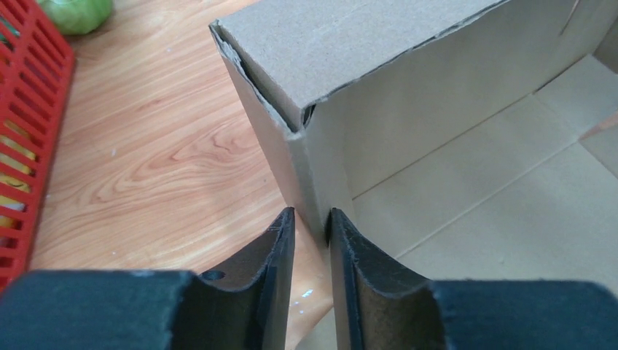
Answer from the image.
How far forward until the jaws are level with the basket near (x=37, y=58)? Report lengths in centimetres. The basket near (x=37, y=58) lies ahead of the gripper tips, along the gripper axis, by 17.3 cm.
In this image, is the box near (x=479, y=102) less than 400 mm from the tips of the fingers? Yep.
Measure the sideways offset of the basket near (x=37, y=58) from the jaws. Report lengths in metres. Taken left-right from the claw, the basket near (x=37, y=58) is located 0.243 m left.
